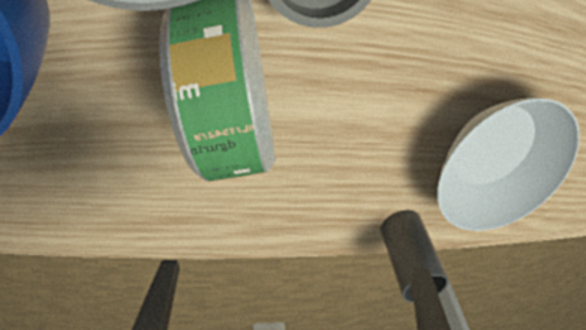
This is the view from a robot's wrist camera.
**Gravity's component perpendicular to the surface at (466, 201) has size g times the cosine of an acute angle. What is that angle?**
51°

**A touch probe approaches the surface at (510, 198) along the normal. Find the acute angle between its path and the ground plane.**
38°

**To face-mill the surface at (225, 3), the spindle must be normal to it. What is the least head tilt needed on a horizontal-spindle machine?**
18°

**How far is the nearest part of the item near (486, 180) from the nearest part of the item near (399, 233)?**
2.3 centimetres

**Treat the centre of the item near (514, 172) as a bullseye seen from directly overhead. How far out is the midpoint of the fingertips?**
17.2 centimetres

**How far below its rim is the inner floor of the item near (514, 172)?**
2.9 centimetres

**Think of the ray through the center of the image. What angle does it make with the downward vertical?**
39°

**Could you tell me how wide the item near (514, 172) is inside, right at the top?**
11.5 centimetres

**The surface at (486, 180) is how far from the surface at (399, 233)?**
8.2 centimetres

